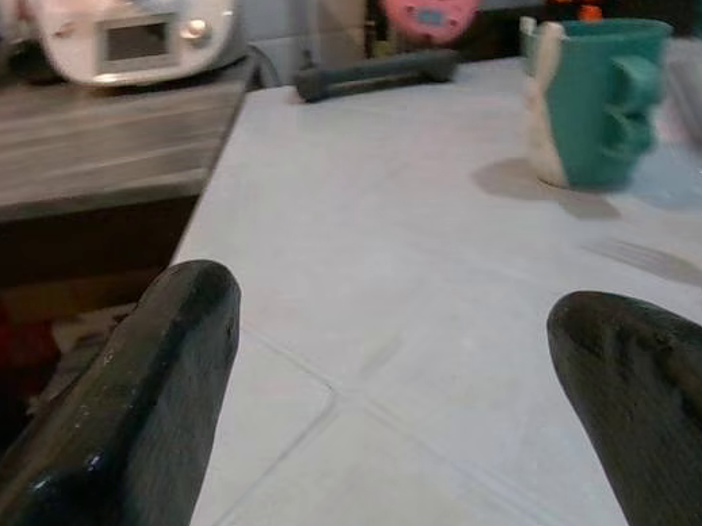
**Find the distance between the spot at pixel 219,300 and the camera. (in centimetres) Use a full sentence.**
The camera is separated from the spot at pixel 219,300 by 9.1 cm.

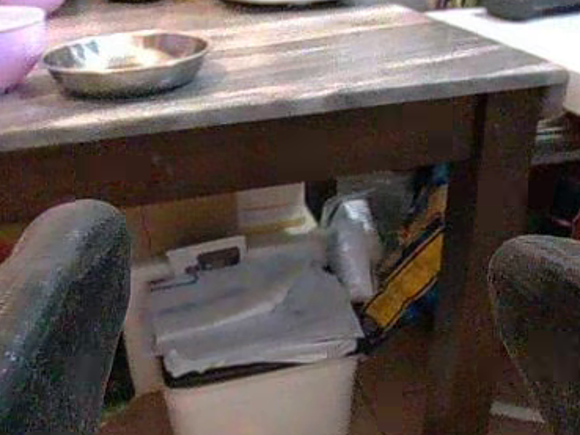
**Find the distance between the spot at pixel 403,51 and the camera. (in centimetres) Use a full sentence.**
The camera is separated from the spot at pixel 403,51 by 66.9 cm.

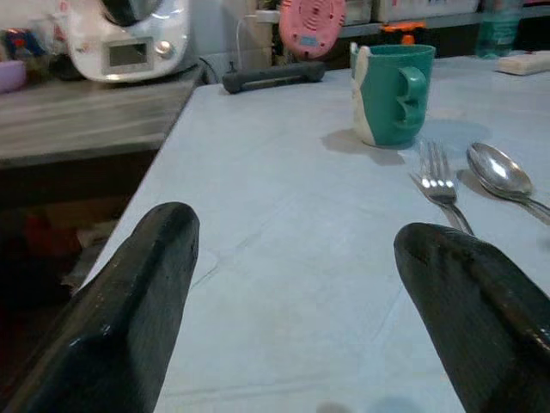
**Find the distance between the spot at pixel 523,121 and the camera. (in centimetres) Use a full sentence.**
The camera is separated from the spot at pixel 523,121 by 40.9 cm.

